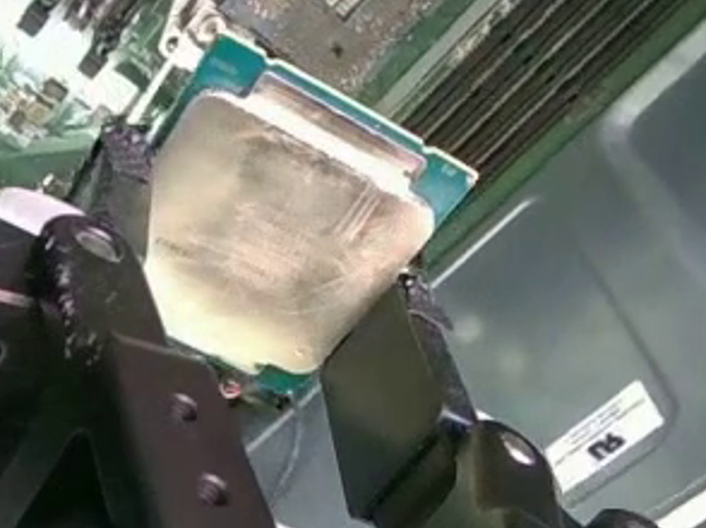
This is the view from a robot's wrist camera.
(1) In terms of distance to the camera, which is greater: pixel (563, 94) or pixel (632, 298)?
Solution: Pixel (563, 94) lies farther out.
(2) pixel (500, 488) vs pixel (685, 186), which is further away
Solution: My answer is pixel (685, 186).
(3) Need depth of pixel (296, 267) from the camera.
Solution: About 14.9 centimeters.
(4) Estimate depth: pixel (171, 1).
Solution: Its depth is about 28.2 centimeters.
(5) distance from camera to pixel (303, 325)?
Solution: Close to 15.5 centimeters.
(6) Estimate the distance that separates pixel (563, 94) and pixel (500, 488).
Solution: I'd say 22.0 centimeters.
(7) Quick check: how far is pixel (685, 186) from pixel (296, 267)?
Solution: That's roughly 16.5 centimeters.
